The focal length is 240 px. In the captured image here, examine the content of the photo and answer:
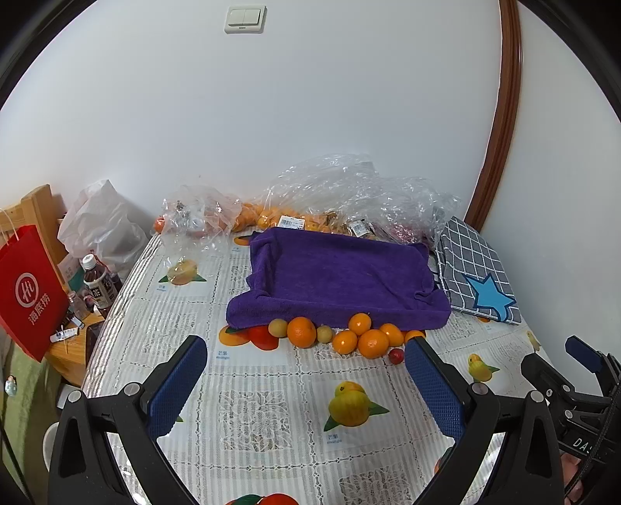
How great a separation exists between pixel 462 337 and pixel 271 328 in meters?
0.341

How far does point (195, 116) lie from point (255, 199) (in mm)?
270

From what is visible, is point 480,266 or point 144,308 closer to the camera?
point 144,308

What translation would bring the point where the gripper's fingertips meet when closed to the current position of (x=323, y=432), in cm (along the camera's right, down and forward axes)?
(1.9, 14.9, 9.4)

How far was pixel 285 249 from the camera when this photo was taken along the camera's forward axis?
0.481m

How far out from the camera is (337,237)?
0.501m

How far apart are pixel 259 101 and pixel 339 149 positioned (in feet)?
0.771

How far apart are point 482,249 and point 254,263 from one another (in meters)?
0.603

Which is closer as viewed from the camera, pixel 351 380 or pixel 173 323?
pixel 351 380

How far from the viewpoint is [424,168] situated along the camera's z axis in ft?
1.983

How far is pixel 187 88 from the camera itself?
395 millimetres

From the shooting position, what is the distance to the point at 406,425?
235 millimetres

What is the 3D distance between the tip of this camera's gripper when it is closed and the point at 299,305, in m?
0.204

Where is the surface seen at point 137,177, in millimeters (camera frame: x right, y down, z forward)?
(-466, -252, 501)

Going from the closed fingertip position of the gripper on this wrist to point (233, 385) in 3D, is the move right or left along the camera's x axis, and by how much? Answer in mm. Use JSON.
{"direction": "left", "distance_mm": 89}

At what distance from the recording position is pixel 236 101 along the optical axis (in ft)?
1.459

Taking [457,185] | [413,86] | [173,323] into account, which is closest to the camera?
[173,323]

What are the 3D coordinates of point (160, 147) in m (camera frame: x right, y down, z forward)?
(-0.374, -0.313, 0.470)

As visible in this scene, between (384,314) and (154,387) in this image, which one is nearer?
(154,387)

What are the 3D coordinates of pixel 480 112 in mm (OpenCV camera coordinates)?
(555, -503, 485)

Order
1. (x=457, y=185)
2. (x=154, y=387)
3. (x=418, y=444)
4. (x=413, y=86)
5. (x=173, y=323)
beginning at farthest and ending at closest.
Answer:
(x=457, y=185), (x=413, y=86), (x=173, y=323), (x=418, y=444), (x=154, y=387)

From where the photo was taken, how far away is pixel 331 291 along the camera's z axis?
411mm

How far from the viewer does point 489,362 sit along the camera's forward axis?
317 mm

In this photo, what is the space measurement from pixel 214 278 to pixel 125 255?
0.314 meters

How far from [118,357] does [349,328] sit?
0.338 metres

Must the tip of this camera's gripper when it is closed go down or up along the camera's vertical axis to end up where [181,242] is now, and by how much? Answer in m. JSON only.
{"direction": "up", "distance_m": 0.084}

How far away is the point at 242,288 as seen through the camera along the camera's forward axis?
39.1 cm
